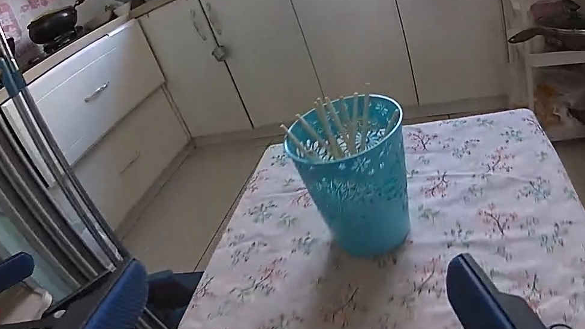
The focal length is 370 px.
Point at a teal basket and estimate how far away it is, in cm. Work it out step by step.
Pixel: (359, 193)
Opposite edges: (316, 206), (404, 161)
Size in the image = √((404 - 316)² + (206 - 161)²) = 99 px
True size ≈ 10.3 cm
Depth = focal length × true size / size in the image = 370 × 10.3 / 99 = 38.5 cm
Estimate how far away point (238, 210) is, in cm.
58.1
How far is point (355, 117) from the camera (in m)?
0.43
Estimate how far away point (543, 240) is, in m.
0.34
